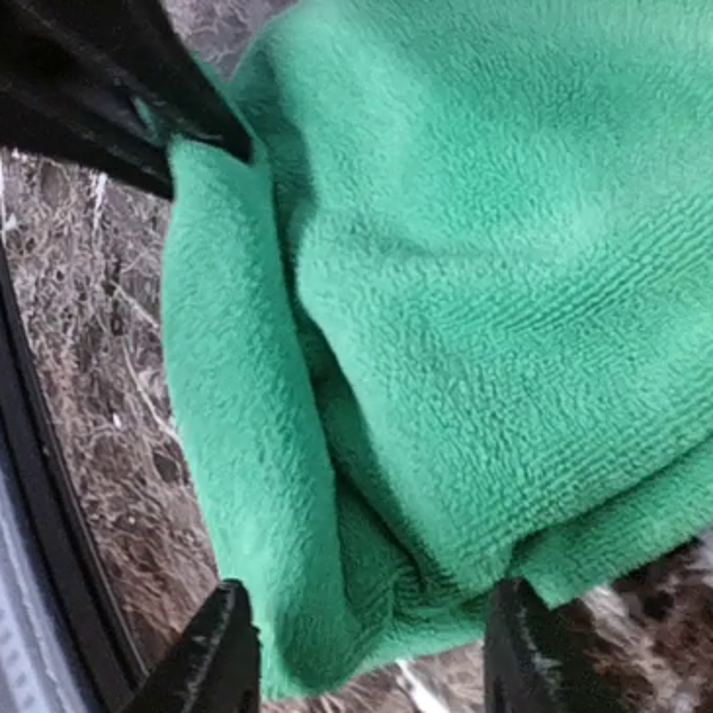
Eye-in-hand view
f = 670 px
the green towel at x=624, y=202 up/down from approach axis (gripper frame) ... up by 5.4 centimeters
the green towel approach depth from the fingertips ... 3.2 centimeters
the green towel left/right of gripper ... right
